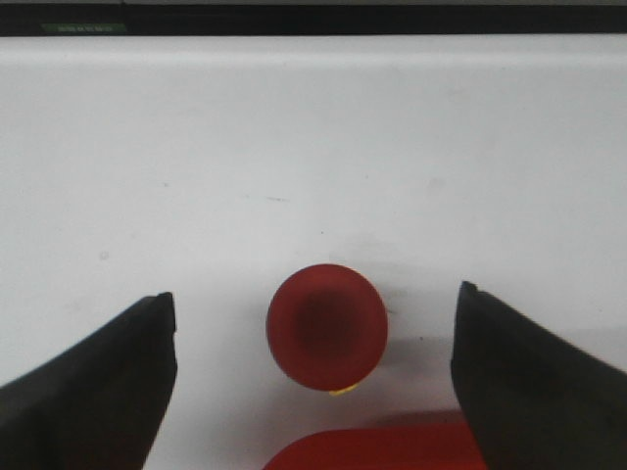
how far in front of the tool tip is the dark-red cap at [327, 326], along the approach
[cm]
Something like 2.6 cm.
